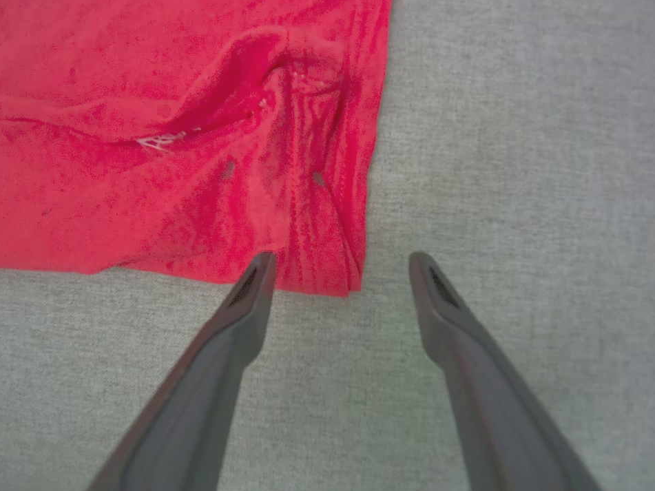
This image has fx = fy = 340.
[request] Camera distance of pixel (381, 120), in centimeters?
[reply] Around 13.9 centimeters.
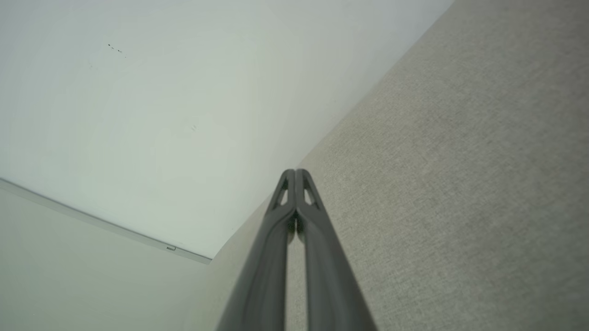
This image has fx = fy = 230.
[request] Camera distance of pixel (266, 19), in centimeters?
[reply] Around 51.0 centimeters.
